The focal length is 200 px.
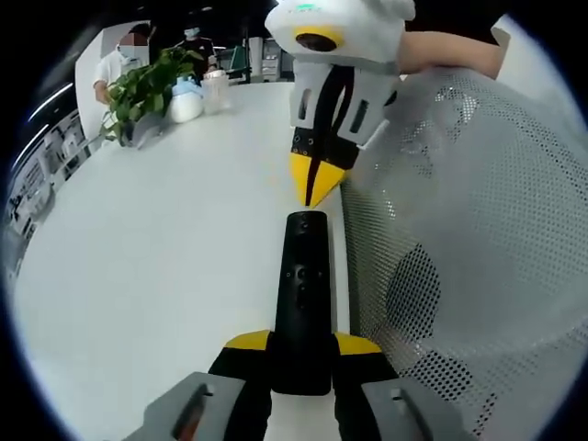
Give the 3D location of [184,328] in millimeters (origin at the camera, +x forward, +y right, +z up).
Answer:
(118, -93, -71)

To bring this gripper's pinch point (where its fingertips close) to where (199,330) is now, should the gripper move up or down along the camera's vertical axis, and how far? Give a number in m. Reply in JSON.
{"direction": "down", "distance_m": 0.020}

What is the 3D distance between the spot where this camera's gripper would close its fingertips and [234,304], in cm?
5.2

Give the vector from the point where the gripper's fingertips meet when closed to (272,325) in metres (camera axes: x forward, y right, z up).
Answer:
(0.005, -0.020, -0.013)

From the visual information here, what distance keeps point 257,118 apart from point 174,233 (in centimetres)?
37.2

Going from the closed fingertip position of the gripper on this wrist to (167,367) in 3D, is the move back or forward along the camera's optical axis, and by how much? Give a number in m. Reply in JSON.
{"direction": "back", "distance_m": 0.029}

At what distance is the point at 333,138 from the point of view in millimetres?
133

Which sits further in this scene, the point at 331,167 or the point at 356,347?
the point at 331,167

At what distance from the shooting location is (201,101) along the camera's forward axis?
1.356 feet

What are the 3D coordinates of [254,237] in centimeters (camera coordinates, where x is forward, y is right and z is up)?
(17.8, -4.6, 0.0)

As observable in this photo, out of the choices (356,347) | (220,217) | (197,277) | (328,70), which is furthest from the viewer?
(220,217)

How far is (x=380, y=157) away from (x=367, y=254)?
117 millimetres

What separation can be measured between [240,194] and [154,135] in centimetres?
43.1

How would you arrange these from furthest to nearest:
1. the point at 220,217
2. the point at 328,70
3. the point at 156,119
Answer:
the point at 156,119 > the point at 220,217 > the point at 328,70

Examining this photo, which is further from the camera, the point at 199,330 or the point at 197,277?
the point at 197,277

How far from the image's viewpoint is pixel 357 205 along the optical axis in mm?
219

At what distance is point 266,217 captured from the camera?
7.68 inches

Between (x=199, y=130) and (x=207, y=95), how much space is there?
0.478 feet

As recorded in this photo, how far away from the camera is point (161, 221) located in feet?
0.61

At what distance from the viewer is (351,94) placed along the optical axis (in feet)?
0.36

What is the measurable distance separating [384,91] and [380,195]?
12.3cm

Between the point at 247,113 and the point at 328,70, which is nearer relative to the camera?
the point at 328,70

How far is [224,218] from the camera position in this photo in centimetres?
19.2

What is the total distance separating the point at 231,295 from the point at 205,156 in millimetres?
254

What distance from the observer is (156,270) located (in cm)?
14.6

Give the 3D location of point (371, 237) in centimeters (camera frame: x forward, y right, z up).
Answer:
(19.6, 7.1, 0.0)

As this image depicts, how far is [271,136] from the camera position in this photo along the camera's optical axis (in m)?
0.33
